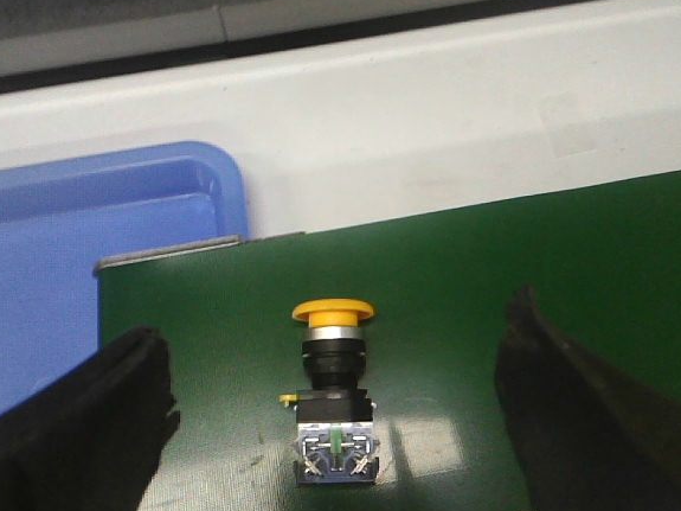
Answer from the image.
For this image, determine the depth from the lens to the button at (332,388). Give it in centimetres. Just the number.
25.8

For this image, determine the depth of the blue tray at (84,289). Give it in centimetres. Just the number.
35.8

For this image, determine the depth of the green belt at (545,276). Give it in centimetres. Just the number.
28.9

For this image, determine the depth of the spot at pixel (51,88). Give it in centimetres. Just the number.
40.7

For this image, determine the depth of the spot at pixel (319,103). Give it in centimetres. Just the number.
40.2

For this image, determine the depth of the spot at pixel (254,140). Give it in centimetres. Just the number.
39.1

